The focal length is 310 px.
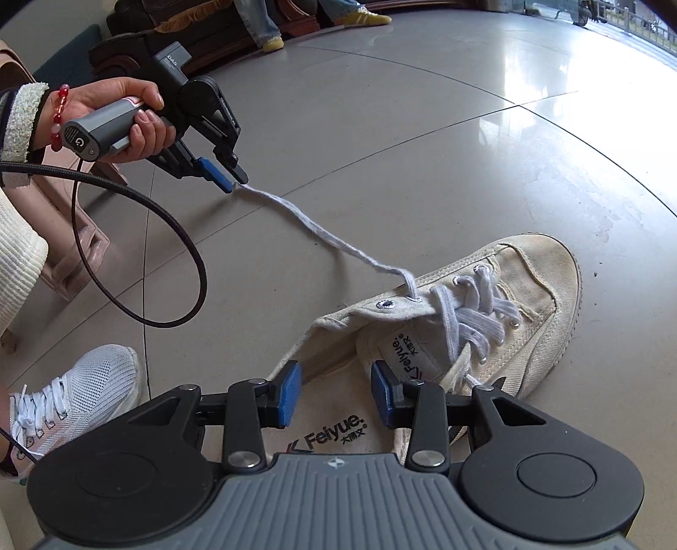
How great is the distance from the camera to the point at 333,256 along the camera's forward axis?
0.319 meters

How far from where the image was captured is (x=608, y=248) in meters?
0.240

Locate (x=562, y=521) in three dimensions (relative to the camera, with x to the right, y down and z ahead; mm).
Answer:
(39, 39, 34)

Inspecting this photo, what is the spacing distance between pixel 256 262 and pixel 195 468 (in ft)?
1.009

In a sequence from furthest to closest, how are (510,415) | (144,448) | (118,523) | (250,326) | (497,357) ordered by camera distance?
(250,326) > (497,357) > (510,415) > (144,448) > (118,523)

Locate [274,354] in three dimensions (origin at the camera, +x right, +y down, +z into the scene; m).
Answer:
(-0.054, 0.048, 0.273)

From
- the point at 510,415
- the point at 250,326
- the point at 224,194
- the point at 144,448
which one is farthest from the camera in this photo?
the point at 224,194

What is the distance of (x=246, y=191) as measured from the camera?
435 mm

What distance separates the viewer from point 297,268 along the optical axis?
1.060ft

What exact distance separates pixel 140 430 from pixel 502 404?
0.097m

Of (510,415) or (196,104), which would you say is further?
(196,104)

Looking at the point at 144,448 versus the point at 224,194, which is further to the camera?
the point at 224,194

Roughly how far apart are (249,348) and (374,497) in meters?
0.251

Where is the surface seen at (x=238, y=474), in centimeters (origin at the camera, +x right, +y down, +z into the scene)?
(-1.9, 3.5, 5.4)

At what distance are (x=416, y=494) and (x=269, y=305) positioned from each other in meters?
0.271

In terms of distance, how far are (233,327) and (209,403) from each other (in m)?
0.223

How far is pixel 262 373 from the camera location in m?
0.265

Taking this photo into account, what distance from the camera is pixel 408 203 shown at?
0.342 metres

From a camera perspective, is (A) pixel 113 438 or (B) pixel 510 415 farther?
(B) pixel 510 415

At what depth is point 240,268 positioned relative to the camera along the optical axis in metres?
0.347

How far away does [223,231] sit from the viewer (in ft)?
1.298

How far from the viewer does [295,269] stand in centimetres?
32.3

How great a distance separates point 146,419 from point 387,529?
0.068m
